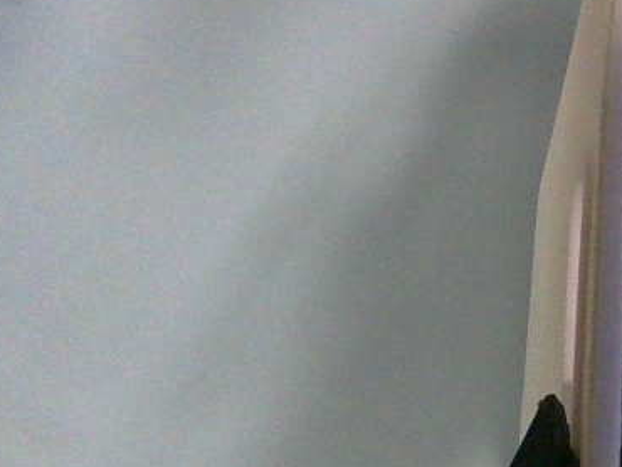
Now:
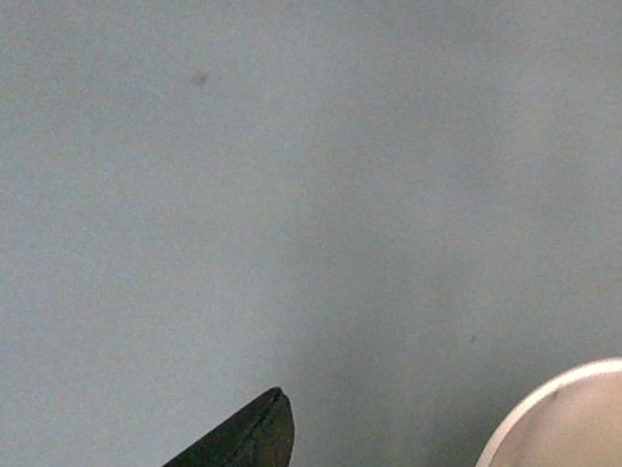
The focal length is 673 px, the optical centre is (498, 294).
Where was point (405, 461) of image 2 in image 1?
[460, 85]
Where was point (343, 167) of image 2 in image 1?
out of view
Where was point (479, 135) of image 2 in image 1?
out of view
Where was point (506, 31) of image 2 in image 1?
out of view
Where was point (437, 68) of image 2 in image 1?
out of view
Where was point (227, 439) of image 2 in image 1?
on the gripper
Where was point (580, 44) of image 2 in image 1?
out of view
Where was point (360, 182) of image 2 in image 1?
out of view
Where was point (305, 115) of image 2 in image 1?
out of view
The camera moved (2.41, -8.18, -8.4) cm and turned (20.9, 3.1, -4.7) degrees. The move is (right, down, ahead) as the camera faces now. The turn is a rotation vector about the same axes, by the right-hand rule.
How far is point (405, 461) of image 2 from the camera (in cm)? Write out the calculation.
Same point in image 1: (460, 85)
Lens distortion: small
With the camera's turn undone = (460, 85) rotated by (-20.9, -3.1, 4.7) degrees = (432, 333)
Parallax in y = 333 - 461 = -128 px
Pixels from centre = 333 - 294 = 39 px
Depth = (focal length * move down - pixels from centre * move ahead) / parallax = (673 * (-8.18) - 39 * (-8.4)) / (-128) = (-5505.14 - (-327.6)) / (-128) = -5177.54 / (-128) = 40.4 cm
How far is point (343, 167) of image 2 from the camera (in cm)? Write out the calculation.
Same point in image 1: out of view, so can't triangulate
Depth ≈ 49.5 cm
